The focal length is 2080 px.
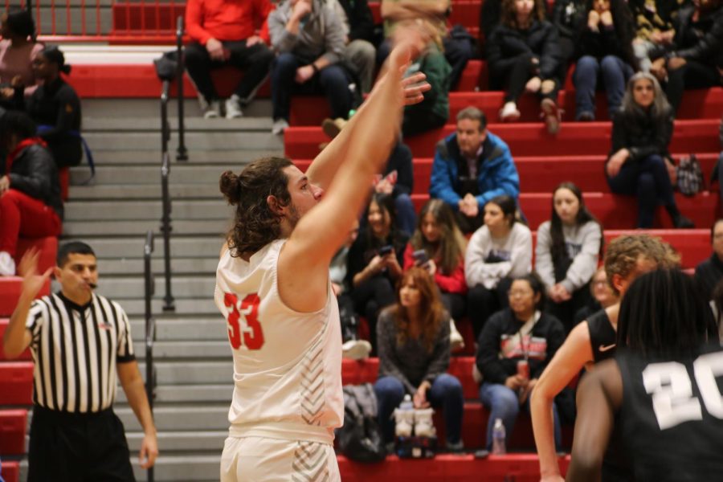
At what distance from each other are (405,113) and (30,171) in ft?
11.6

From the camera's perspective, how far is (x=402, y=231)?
1588 cm

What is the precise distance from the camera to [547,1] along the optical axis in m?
20.8

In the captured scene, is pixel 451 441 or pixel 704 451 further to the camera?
pixel 451 441

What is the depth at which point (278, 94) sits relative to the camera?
59.1 feet

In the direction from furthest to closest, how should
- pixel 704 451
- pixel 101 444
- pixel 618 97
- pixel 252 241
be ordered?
pixel 618 97
pixel 101 444
pixel 252 241
pixel 704 451

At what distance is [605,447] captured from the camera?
5161 mm

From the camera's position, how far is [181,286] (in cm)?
1653

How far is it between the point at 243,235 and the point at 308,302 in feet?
1.22

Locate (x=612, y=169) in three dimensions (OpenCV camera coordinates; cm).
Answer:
(207, -59, 1710)

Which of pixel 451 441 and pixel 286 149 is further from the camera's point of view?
pixel 286 149

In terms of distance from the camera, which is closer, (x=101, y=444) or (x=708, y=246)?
(x=101, y=444)

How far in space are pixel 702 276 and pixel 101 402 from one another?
14.7ft

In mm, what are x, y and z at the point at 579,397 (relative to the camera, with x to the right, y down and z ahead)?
(570, 408, 5422)

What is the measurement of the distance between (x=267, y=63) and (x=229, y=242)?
11699 mm

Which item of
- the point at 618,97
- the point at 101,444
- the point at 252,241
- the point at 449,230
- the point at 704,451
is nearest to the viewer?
the point at 704,451

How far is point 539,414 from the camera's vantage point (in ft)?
25.0

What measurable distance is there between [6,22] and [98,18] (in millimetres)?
3844

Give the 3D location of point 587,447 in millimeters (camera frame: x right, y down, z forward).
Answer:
(553, 505, 5072)

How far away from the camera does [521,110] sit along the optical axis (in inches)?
762

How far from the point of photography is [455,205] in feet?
54.0

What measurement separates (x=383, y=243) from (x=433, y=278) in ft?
2.33

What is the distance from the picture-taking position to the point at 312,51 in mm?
18280
